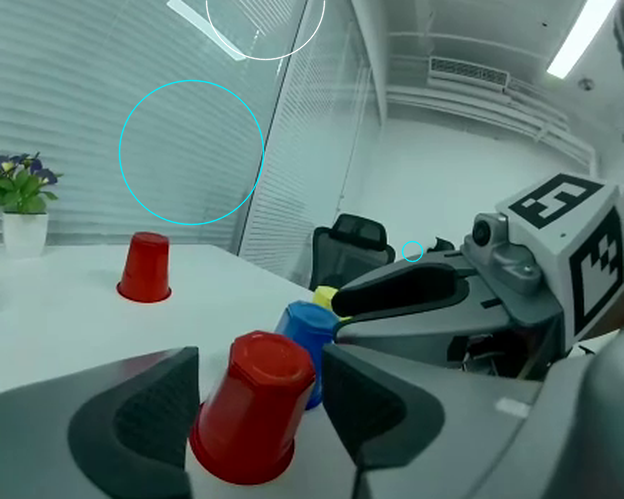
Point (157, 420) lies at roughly 1.9 in from the camera.
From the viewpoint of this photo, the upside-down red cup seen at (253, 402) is 3.2 in away.
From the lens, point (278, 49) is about 22.3 in away.
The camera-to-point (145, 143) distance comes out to 13.0 in.
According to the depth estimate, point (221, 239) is 25.6 in from the camera.
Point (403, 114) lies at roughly 102.2 in from the camera.
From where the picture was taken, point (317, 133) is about 40.6 in away.
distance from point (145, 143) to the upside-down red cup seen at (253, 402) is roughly 19.5 in
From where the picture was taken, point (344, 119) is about 52.7 in away.
